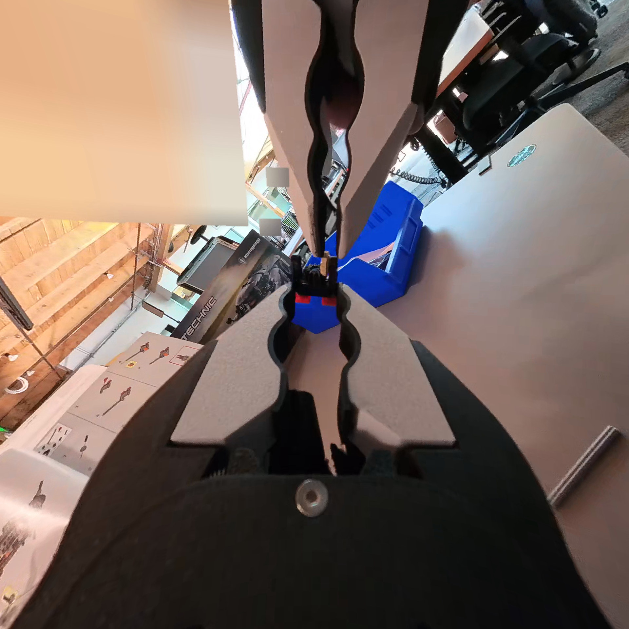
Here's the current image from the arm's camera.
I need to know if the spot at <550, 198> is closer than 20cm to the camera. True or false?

False

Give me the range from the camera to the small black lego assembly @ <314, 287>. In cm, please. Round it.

14

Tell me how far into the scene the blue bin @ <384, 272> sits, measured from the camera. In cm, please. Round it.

37

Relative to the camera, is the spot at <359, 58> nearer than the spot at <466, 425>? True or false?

False

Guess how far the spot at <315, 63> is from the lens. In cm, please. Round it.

10

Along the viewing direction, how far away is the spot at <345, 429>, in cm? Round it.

8

